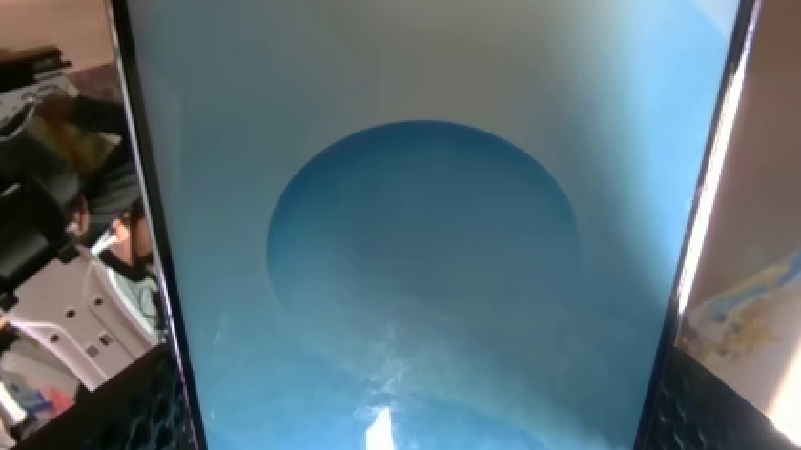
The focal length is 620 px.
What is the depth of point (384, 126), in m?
0.07
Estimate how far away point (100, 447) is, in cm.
7.2
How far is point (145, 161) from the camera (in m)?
0.08
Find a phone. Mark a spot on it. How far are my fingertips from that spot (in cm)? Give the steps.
Where the fingertips would meet: pixel (412, 377), depth ≈ 9.5 cm
Phone: pixel (431, 54), depth ≈ 7.0 cm
Forward = object depth - fingertip depth = 7.0 - 9.5 = -2.5 cm
Right of the fingertips ≈ 0.2 cm
Down from the fingertips ≈ -4.5 cm
Distance = √(forward² + right² + down²) = √((-2.5)² + 0.2² + (-4.5)²) = 5.2 cm
